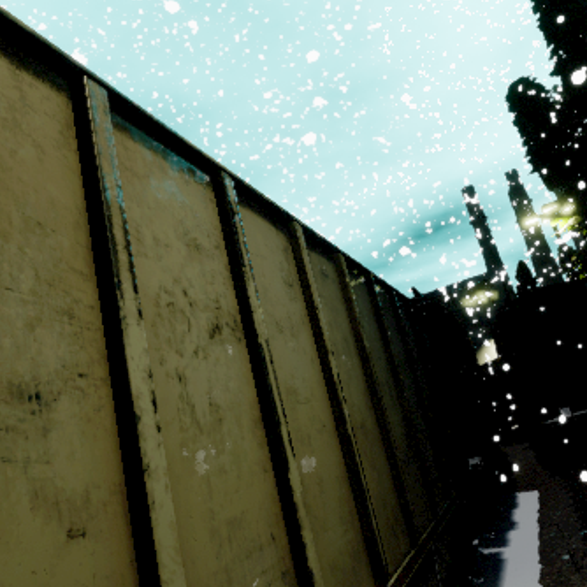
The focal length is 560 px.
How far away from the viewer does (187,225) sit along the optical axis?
125 inches

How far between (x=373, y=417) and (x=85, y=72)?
3.76 m

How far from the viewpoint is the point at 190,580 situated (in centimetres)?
231

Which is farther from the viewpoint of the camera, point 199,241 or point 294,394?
point 294,394

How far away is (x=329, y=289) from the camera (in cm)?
526

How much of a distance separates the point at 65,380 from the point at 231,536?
3.55 feet

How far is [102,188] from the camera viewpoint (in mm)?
2445

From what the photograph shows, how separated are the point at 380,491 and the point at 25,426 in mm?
3463

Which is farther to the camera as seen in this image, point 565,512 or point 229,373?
point 565,512

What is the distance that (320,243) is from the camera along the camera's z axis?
5.33 m

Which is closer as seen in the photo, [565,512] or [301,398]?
[301,398]

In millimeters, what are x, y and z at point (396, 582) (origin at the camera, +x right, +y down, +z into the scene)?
(800, 2151, 4288)

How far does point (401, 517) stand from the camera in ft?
16.5

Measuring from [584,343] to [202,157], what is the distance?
15.0 m

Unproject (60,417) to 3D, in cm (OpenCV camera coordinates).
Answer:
(-73, 39, 200)

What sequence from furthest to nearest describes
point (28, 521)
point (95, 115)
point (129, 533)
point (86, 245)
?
point (95, 115)
point (86, 245)
point (129, 533)
point (28, 521)

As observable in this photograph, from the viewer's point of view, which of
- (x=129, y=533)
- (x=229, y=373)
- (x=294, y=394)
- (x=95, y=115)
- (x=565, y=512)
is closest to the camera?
(x=129, y=533)

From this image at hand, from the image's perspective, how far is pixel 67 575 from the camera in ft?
6.05

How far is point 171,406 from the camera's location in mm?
2542

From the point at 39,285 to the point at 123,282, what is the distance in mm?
344

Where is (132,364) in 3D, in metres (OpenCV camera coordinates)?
(-0.58, 0.26, 2.27)

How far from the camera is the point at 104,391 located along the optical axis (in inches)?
87.2

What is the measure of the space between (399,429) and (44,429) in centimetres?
458
